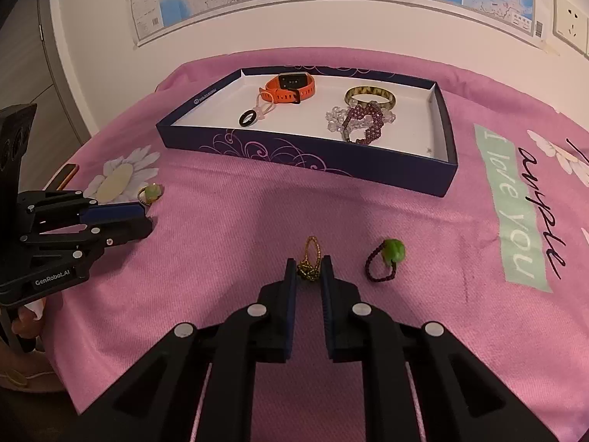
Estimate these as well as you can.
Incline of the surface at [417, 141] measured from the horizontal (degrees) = 0
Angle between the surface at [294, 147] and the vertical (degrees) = 0
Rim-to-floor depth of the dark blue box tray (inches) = 1.1
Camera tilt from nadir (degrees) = 38
